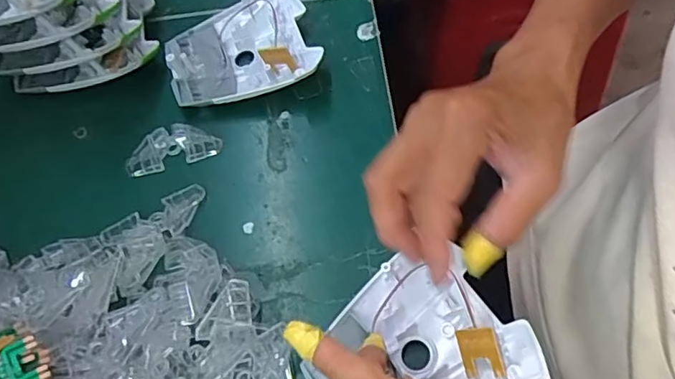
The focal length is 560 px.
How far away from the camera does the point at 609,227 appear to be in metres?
0.364

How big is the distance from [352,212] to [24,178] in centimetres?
23.4

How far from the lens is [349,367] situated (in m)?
0.241

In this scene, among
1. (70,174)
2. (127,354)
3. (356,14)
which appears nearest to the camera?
(127,354)

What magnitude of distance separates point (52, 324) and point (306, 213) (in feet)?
0.515

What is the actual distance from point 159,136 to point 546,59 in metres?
0.261

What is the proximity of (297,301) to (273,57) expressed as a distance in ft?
0.573

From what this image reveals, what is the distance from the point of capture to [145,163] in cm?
39.5

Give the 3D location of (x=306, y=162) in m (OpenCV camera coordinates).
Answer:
(-0.021, -0.019, 0.383)

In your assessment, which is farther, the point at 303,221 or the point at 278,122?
the point at 278,122

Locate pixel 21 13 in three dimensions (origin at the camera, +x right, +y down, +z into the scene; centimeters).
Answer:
(-20.0, -11.2, 35.6)

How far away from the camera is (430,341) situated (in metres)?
0.313

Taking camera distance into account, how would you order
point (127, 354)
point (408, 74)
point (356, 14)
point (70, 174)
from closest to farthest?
point (127, 354) → point (70, 174) → point (356, 14) → point (408, 74)

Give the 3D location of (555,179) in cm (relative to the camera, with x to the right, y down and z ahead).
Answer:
(10.6, -0.5, 27.3)

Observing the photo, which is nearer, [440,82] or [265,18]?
[265,18]

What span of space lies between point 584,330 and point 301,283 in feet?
0.627

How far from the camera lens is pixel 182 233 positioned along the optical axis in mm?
359

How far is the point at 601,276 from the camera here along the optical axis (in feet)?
1.202

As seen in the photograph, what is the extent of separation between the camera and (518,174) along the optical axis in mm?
271

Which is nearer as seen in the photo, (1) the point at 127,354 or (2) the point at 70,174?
(1) the point at 127,354

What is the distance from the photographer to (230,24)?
1.437 feet

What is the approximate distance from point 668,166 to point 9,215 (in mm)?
403

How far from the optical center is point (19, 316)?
31.9cm
